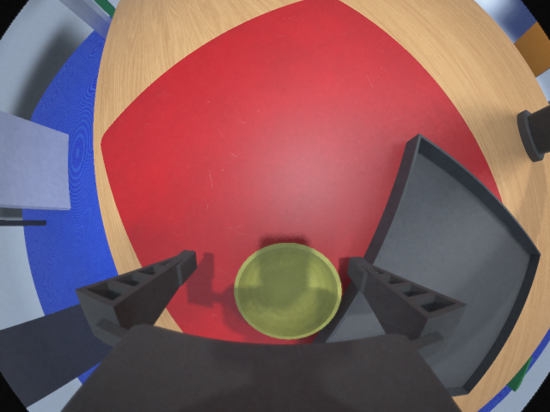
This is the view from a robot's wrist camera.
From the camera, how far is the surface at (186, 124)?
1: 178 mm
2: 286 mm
1
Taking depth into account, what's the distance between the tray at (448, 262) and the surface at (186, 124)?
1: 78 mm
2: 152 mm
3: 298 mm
3
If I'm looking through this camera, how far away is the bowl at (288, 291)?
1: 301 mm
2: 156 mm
2
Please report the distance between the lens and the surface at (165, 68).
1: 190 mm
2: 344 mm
1
